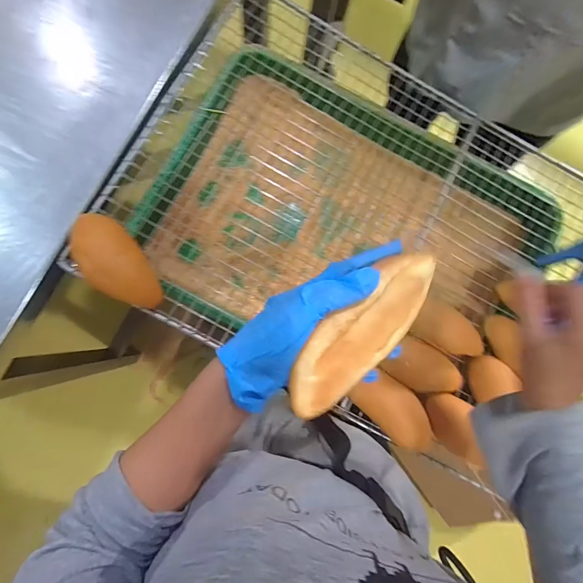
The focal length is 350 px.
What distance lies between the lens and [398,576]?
210 mm

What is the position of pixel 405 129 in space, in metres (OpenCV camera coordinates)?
(0.186, -0.263, 0.568)

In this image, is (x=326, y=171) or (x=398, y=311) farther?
(x=326, y=171)

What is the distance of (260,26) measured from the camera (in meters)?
0.56

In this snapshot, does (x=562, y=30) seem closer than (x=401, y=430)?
No

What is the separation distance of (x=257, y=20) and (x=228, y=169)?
0.23m

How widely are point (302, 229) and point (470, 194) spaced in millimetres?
280

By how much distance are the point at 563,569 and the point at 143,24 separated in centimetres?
98.5

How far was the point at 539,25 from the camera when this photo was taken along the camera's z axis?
536 millimetres

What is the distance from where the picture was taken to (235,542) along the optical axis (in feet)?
0.62

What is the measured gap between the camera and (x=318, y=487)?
278 mm

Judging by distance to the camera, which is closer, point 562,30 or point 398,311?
point 398,311

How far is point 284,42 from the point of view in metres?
0.56

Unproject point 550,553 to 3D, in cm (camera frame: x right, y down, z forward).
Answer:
(21.7, 21.9, 29.3)

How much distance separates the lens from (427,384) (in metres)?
0.49

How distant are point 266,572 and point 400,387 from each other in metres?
0.33

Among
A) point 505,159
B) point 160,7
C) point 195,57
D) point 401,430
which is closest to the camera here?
point 401,430

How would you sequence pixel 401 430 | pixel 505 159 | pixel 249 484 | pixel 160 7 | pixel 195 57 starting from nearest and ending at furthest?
pixel 249 484 < pixel 401 430 < pixel 195 57 < pixel 505 159 < pixel 160 7

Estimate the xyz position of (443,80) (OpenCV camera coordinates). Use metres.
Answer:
(0.284, -0.395, 0.654)

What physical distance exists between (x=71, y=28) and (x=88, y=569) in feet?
2.66

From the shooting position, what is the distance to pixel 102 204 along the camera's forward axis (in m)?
0.49

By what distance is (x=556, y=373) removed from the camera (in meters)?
0.28

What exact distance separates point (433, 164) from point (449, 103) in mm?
119
